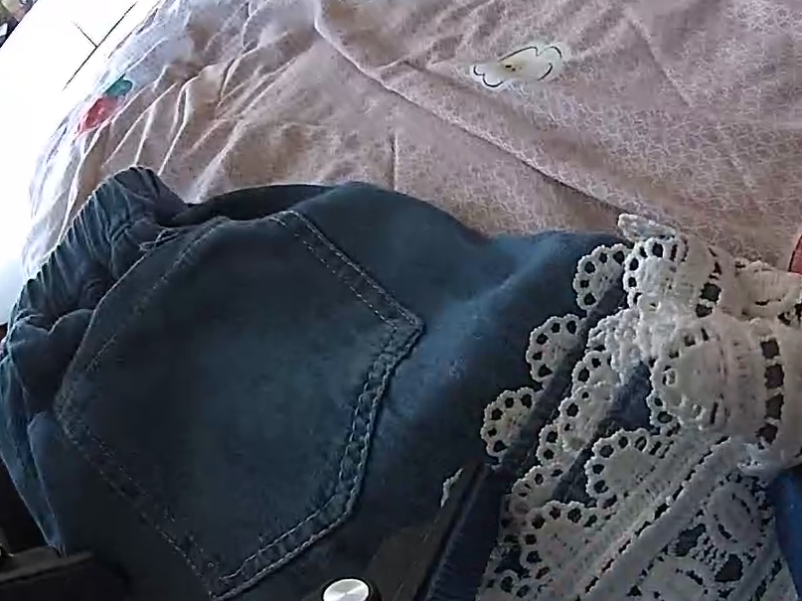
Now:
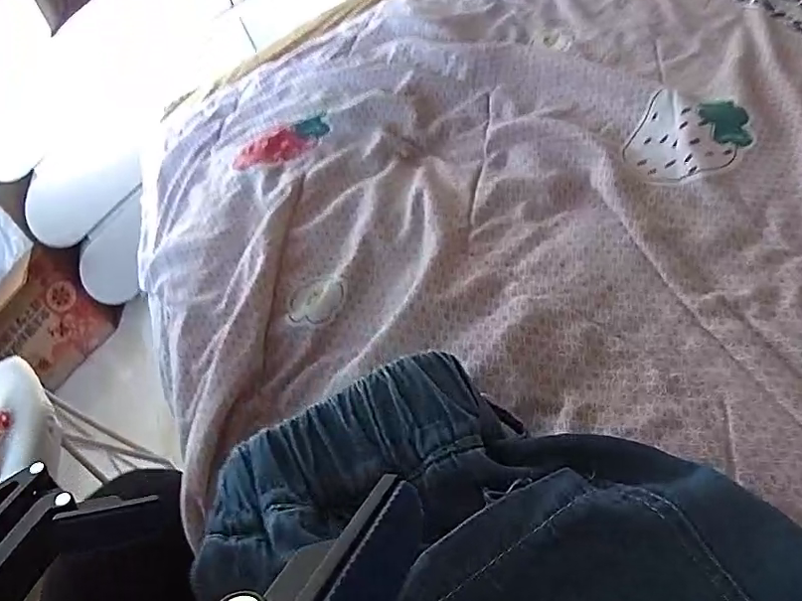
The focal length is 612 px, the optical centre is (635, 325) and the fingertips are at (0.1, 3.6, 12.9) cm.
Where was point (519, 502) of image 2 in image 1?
[169, 249]
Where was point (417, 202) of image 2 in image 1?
[182, 99]
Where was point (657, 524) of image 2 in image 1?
[283, 234]
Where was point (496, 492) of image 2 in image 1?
[150, 244]
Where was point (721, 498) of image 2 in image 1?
[355, 201]
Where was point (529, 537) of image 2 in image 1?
[169, 273]
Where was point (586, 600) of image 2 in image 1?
[221, 320]
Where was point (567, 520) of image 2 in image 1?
[202, 249]
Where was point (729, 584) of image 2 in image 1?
[357, 275]
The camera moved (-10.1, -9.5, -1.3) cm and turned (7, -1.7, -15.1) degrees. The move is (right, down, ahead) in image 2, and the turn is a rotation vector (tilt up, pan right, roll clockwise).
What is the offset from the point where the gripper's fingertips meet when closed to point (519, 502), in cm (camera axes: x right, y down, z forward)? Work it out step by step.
Same point in image 1: (169, 249)
Lens distortion: too large to triangulate
Depth by eye ≈ 17.2 cm
Right of the camera ≈ -3.4 cm
Down from the camera ≈ 5.2 cm
Offset = (right, down, depth) − fingertips = (-3.4, 5.2, 17.2) − (0.1, 3.6, 12.9) = (-3.5, 1.6, 4.3) cm
Would closing now pinch that exact spot? no
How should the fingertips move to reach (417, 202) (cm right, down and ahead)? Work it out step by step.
Same point in image 1: (182, 99)
Lens distortion: too large to triangulate
Depth by eye ≈ 30.3 cm
Right of the camera ≈ -11.4 cm
Down from the camera ≈ -6.5 cm
Offset = (right, down, depth) − fingertips = (-11.4, -6.5, 30.3) − (0.1, 3.6, 12.9) = (-11.5, -10.1, 17.4) cm
Would closing now pinch that exact spot? no
